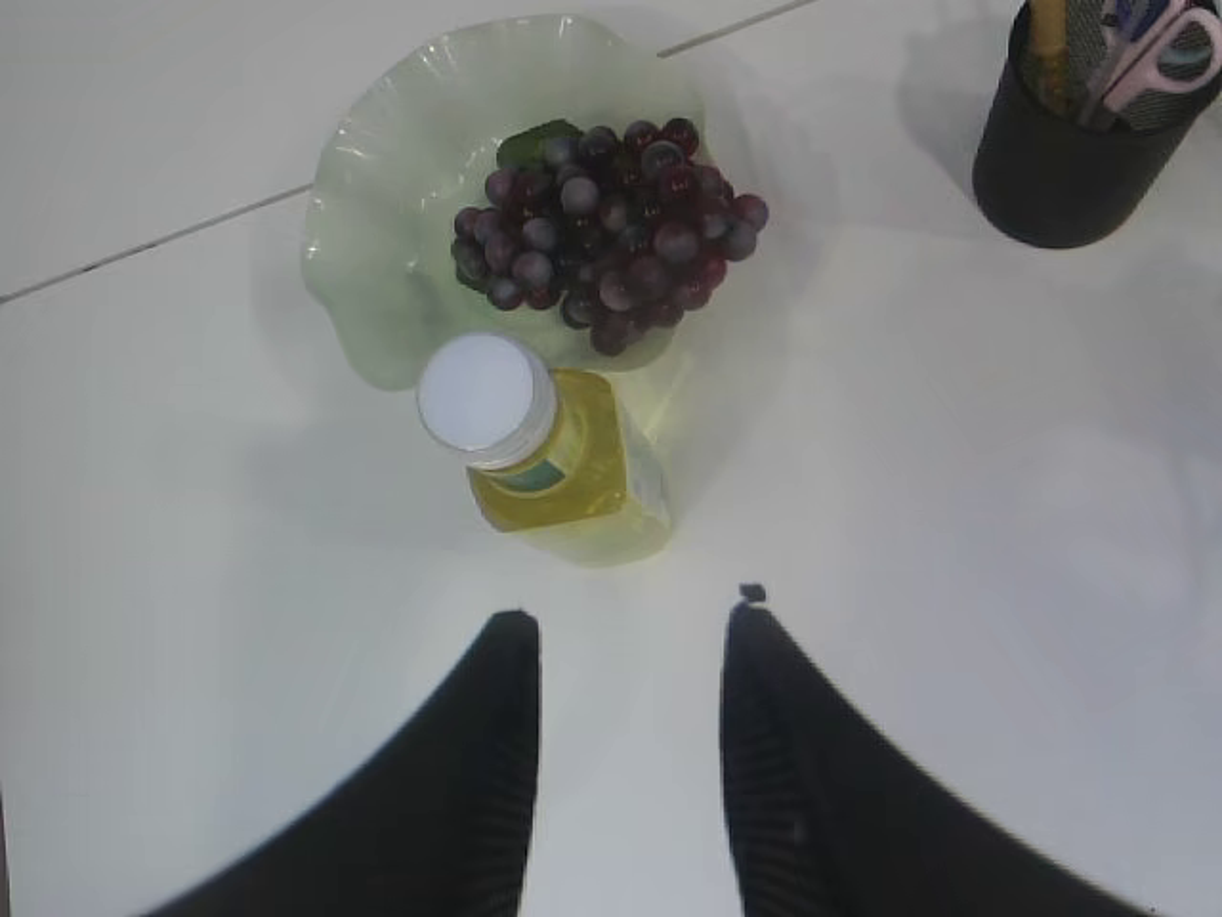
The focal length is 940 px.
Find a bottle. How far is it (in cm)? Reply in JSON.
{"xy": [556, 469], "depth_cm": 32.2}
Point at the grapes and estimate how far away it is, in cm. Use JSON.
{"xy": [611, 234], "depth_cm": 43.8}
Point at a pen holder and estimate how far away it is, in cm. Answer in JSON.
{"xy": [1070, 155], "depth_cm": 38.9}
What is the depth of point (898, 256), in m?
0.480
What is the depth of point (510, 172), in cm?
46.6
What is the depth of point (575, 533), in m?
0.368
